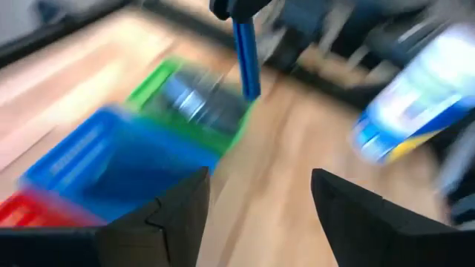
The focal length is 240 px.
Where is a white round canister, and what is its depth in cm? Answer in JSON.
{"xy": [419, 93], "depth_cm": 34.8}
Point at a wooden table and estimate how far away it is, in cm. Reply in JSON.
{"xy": [289, 185], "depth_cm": 37.4}
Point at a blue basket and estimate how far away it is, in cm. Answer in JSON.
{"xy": [96, 160], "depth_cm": 29.8}
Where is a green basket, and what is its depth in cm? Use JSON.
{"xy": [151, 84], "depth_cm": 35.2}
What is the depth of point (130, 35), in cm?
49.1
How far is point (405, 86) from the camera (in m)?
0.363
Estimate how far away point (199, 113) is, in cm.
32.3
